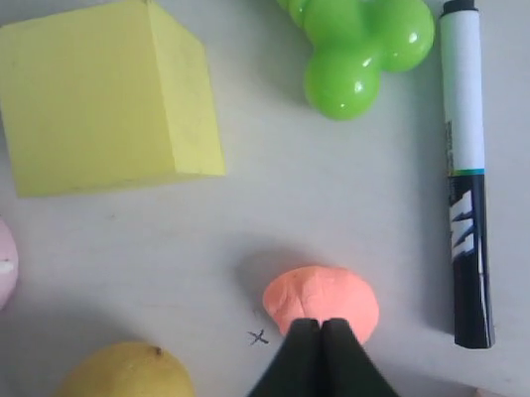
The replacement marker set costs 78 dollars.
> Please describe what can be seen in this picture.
A pale surface holds a yellow block, a shiny green lumpy object, a black and white marker, a pinkish-orange lump, a rounded yellow object and part of something pink, with a dark gripper tip at the bottom.
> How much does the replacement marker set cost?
78 dollars
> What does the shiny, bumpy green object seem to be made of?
Plastic, by the look of it.
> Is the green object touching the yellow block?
No, there's a gap between them.
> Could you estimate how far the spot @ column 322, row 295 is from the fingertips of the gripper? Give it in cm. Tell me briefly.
Looks like 8.5 cm.
